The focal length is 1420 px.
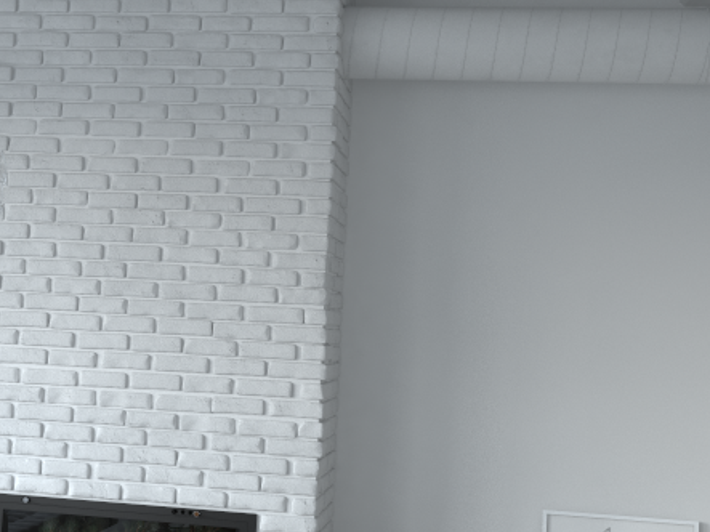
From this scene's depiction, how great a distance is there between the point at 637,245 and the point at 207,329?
1.91 m

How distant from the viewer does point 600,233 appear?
20.8 ft

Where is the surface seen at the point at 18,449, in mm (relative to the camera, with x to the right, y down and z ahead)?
(-1422, 779, 5935)

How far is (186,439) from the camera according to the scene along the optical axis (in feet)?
19.3

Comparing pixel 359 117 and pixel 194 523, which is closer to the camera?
pixel 194 523

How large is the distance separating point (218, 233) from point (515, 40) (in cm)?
146

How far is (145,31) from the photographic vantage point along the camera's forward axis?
598 cm

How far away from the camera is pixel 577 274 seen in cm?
633

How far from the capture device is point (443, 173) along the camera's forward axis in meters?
6.41

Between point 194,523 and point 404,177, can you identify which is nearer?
point 194,523

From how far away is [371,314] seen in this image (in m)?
6.41

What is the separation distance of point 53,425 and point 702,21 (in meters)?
3.14

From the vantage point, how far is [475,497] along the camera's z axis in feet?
20.8

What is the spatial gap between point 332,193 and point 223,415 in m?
1.02

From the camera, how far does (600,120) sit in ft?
20.9

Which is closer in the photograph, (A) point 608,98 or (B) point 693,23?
(B) point 693,23

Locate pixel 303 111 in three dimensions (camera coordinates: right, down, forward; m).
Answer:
(-0.21, -0.64, 5.89)

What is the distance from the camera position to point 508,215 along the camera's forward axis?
20.9ft

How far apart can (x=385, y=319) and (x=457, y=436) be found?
60 cm

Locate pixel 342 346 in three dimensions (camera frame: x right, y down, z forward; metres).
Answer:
(-0.06, 0.36, 6.42)

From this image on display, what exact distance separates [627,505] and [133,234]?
2401 mm
